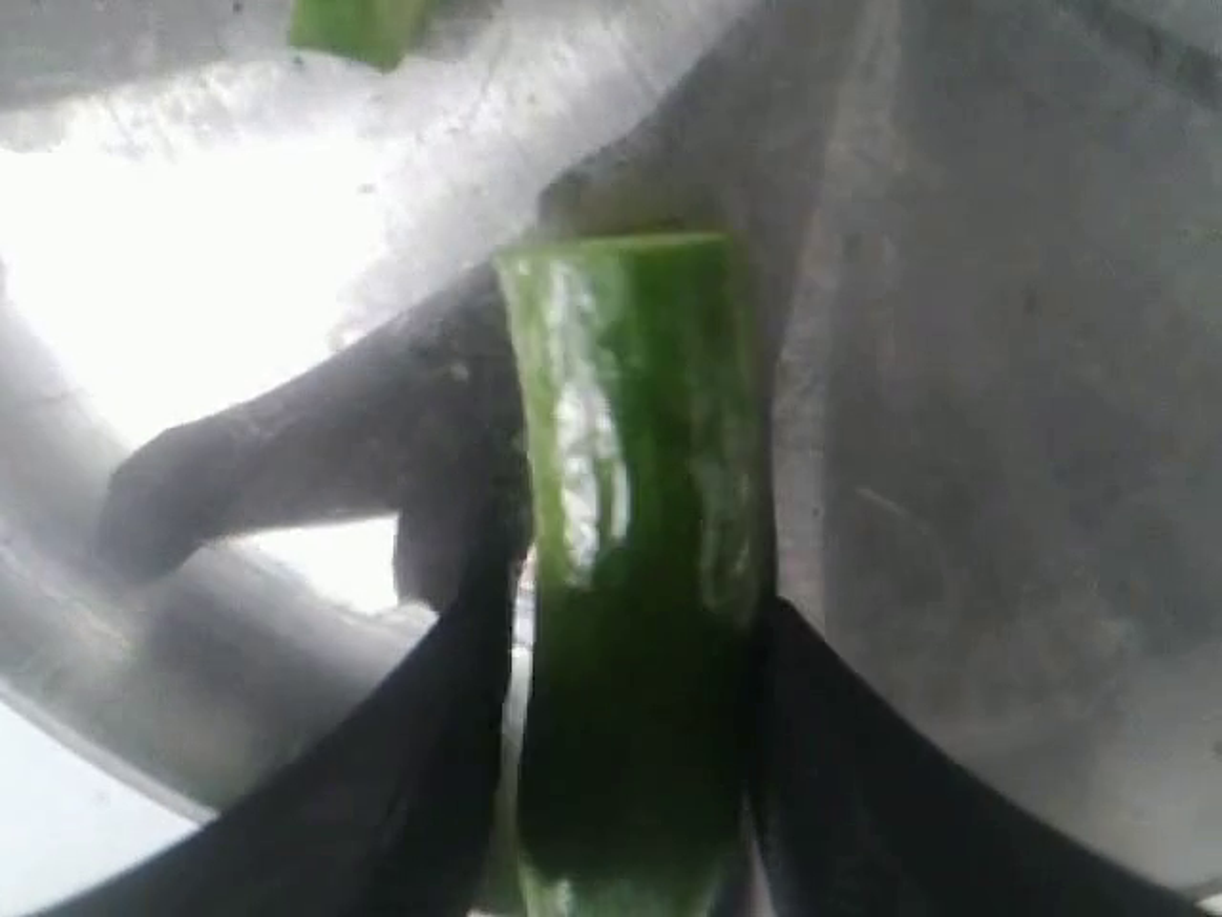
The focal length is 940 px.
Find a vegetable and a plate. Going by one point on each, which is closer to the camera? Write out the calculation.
Vegetable: pixel (631, 423), depth ≈ 9.1 cm
Plate: pixel (1012, 383), depth ≈ 11.3 cm
Compare the depths: 9.1 < 11.3
Closer: vegetable
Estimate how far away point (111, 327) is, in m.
0.107
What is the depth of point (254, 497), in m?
0.115
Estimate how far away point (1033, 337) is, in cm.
11.1
